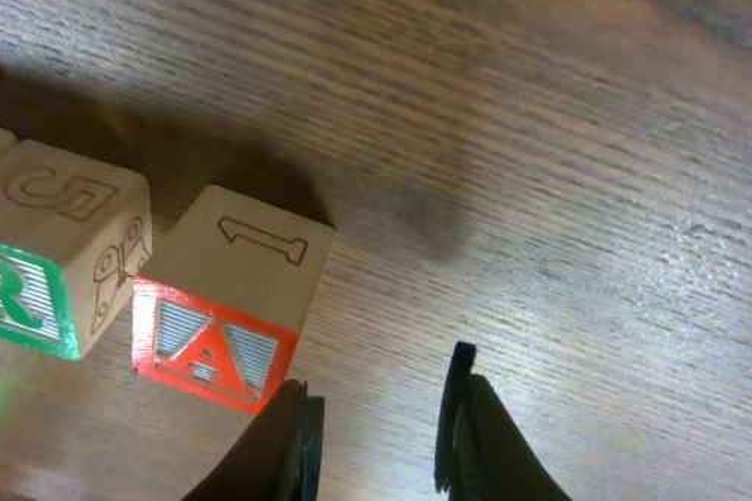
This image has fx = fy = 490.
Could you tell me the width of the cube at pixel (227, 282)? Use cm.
About 2.9 cm

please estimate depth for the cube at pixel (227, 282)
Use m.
About 0.086 m

